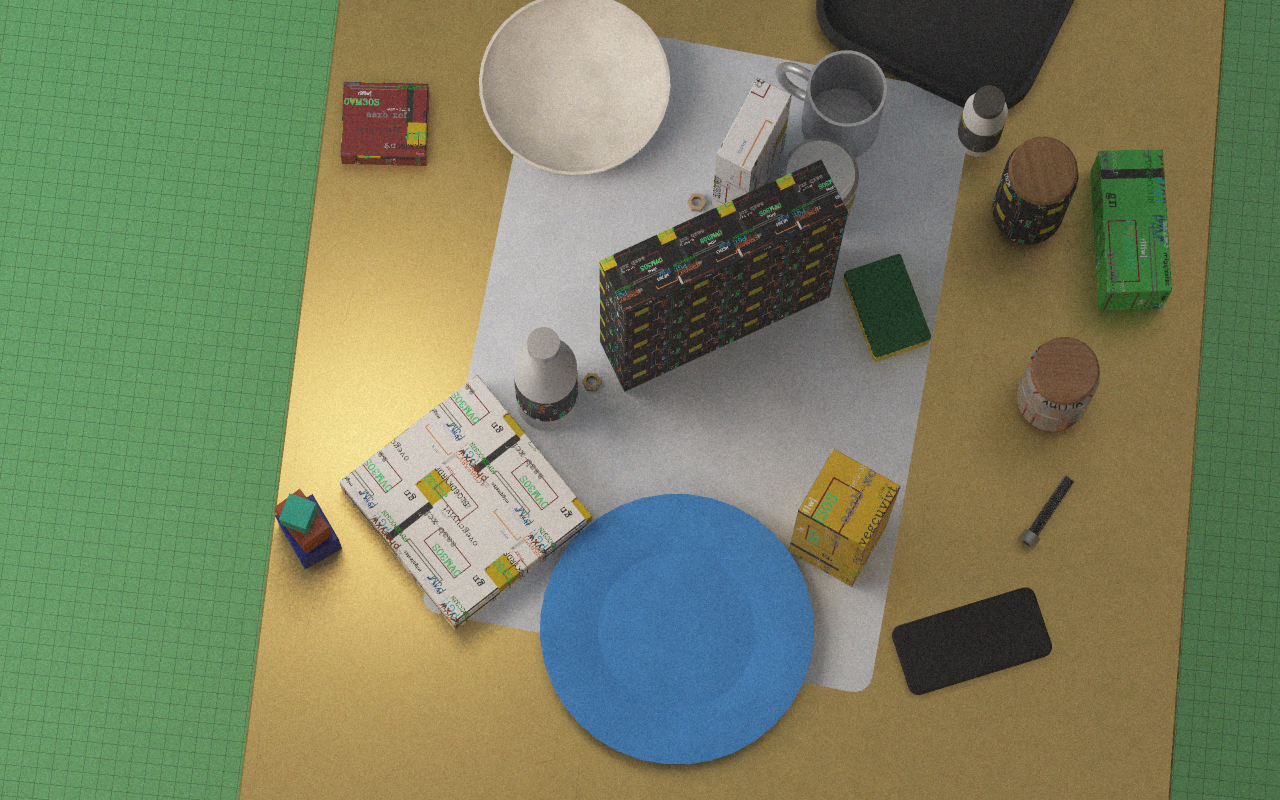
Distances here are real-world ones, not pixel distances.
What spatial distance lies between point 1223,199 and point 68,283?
1.355 meters

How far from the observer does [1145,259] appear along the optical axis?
3.706m

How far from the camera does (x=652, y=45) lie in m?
3.781

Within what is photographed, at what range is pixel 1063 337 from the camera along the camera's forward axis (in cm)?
363.8

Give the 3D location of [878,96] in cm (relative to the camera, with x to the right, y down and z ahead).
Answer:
(23.3, -29.6, 375.2)

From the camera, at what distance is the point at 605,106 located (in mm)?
3805

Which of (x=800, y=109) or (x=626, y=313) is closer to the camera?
(x=626, y=313)

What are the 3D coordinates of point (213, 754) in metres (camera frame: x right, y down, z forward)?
(-0.483, 0.402, 4.357)

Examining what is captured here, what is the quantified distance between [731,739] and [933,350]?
0.434 metres

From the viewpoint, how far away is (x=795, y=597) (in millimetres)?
3683

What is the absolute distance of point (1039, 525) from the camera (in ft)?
12.143

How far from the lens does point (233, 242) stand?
4.494 meters

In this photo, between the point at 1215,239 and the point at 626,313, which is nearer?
the point at 626,313

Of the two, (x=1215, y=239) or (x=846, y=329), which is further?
(x=1215, y=239)

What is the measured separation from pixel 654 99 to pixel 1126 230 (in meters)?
0.479

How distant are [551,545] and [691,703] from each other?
0.661 feet

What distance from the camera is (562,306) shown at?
376.2cm
